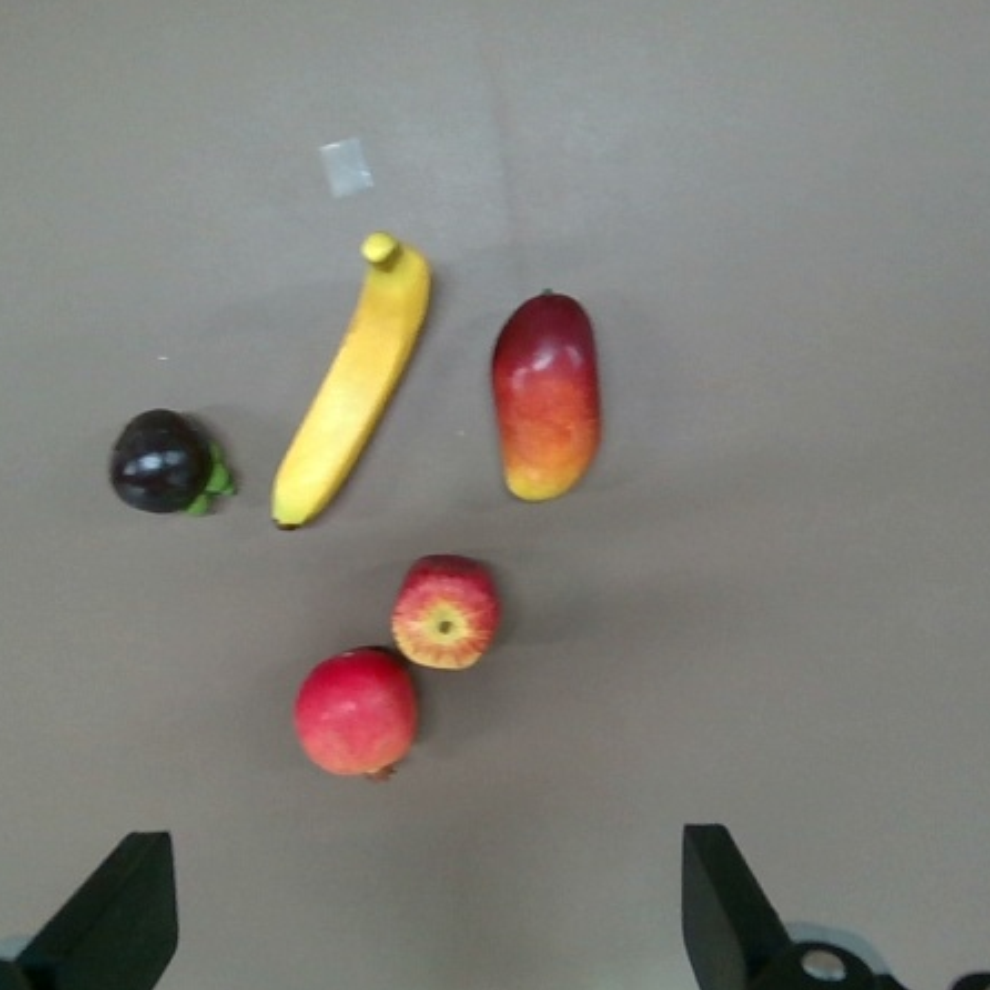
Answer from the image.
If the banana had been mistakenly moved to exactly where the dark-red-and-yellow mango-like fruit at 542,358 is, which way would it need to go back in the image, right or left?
left
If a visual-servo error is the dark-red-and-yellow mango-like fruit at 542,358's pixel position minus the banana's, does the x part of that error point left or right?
right
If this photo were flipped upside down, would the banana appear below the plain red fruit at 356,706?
yes
